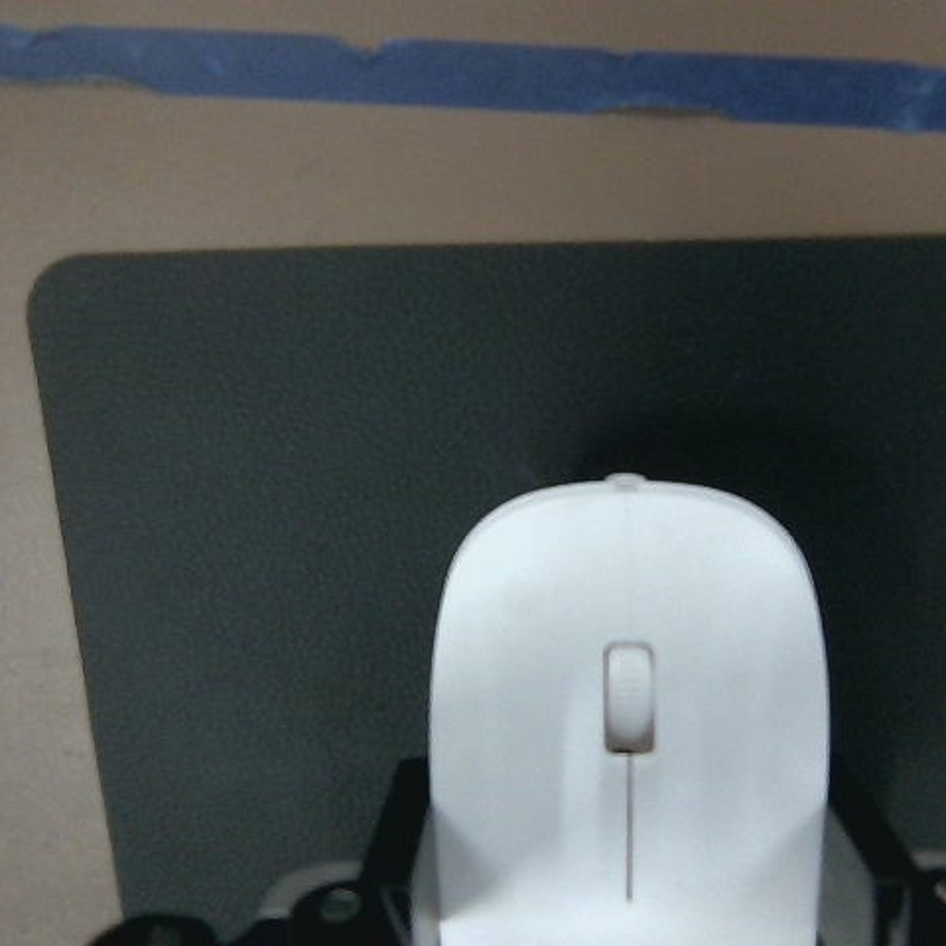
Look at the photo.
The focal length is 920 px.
1. how far to the mouse at (631, 720) from gripper tips in each direction
Measure in millimetres.
0 millimetres to the right, 24 millimetres up and 24 millimetres back.
